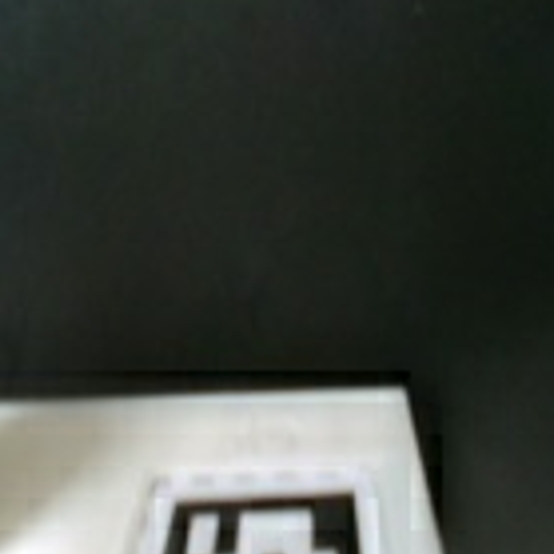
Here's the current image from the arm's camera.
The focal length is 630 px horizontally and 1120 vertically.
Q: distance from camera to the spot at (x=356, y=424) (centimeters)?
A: 8.2 cm
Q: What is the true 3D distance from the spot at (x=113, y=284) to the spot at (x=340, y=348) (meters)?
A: 0.034 m
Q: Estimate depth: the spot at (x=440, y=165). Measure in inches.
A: 3.5 in
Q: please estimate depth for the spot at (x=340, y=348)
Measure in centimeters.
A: 9.2 cm
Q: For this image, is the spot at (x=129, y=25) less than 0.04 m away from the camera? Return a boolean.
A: false
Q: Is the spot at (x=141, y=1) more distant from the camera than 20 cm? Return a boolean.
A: false
